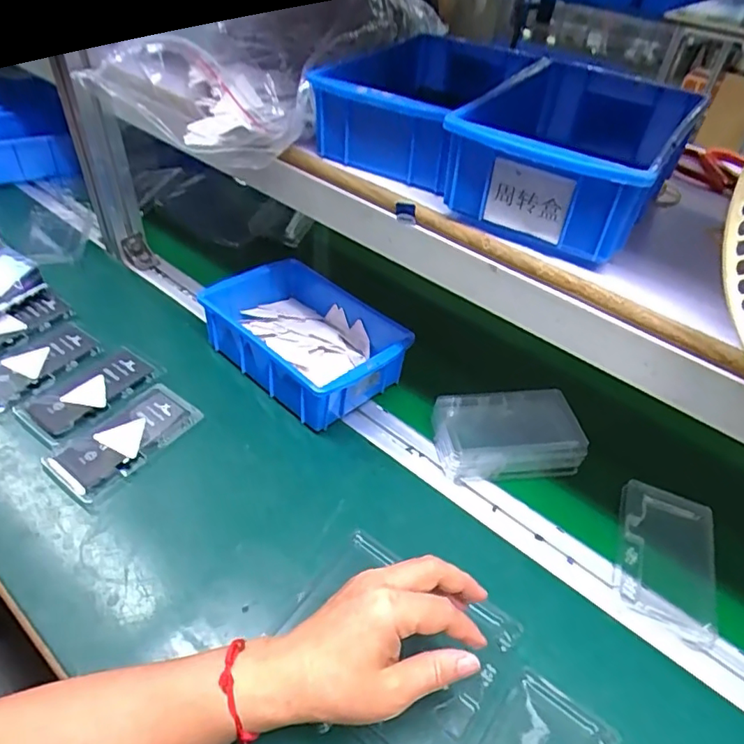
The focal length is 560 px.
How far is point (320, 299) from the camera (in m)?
0.566
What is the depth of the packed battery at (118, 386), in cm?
55.8
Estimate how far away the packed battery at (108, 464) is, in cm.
51.8
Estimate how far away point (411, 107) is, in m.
0.435
